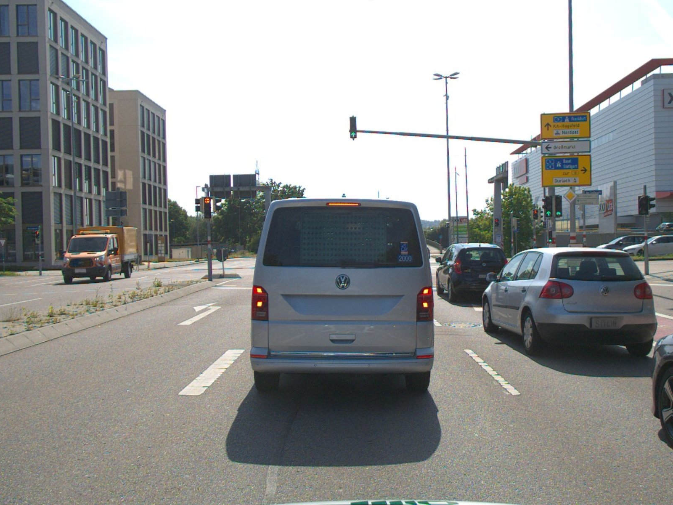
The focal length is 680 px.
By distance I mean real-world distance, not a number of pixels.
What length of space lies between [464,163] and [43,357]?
68.3 metres

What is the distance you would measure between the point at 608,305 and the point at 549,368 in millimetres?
1273

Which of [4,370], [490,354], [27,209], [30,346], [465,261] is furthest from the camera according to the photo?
[27,209]

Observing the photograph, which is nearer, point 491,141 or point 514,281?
point 514,281

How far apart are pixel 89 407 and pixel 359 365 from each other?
2.61 meters

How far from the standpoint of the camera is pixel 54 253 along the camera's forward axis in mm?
68811

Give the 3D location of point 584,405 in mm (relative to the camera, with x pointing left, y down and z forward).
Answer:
(-2408, 1418, 6500)

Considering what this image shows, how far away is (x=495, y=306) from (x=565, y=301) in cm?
263

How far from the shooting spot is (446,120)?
54.0m

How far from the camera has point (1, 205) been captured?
58397mm

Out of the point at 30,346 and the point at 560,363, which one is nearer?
the point at 560,363

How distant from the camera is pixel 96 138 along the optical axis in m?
81.1

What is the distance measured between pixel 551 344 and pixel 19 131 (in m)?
69.4

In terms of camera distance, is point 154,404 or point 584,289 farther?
point 584,289

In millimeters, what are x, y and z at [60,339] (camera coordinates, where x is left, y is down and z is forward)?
(4447, 1344, 11191)

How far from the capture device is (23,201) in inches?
2704

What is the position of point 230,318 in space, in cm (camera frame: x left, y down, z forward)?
(219, 131, 1418)

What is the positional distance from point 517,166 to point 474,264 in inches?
432

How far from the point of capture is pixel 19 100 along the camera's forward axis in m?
68.6

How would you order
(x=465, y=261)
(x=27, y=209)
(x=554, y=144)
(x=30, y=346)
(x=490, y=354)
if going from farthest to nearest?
(x=27, y=209) > (x=554, y=144) > (x=465, y=261) > (x=30, y=346) > (x=490, y=354)

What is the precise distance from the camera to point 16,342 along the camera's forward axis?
10.1m

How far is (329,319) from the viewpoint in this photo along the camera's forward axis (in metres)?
6.43

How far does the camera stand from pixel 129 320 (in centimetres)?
1415
